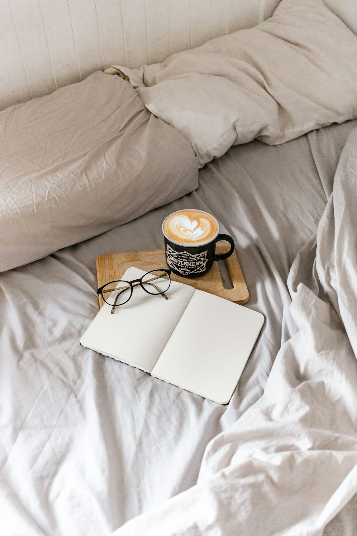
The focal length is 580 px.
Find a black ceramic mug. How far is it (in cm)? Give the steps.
Pixel: (192, 242)
Edges: (185, 209), (201, 275)
Apparent size = sqrt((201 - 185)^2 + (275 - 209)^2) = 68 px
Real size: about 10.4 cm
Depth = focal length * real size / apparent size = 580 * 10.4 / 68 = 88.7 cm
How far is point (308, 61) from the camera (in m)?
1.172
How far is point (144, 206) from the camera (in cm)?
102.7
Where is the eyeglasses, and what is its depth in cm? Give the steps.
Pixel: (127, 287)
Edges: (101, 297), (170, 278)
Apparent size = sqrt((170 - 101)^2 + (297 - 278)^2) = 72 px
Real size: about 11.0 cm
Depth = focal length * real size / apparent size = 580 * 11.0 / 72 = 88.6 cm
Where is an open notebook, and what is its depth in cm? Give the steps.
Pixel: (179, 338)
Edges: (93, 320), (250, 351)
Apparent size = sqrt((250 - 93)^2 + (351 - 320)^2) = 160 px
Real size: about 23.4 cm
Depth = focal length * real size / apparent size = 580 * 23.4 / 160 = 84.8 cm
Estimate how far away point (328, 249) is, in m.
0.913
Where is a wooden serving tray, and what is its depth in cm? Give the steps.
Pixel: (158, 260)
Edges: (97, 262), (244, 281)
Apparent size = sqrt((244 - 97)^2 + (281 - 262)^2) = 148 px
Real size: about 24.1 cm
Depth = focal length * real size / apparent size = 580 * 24.1 / 148 = 94.4 cm
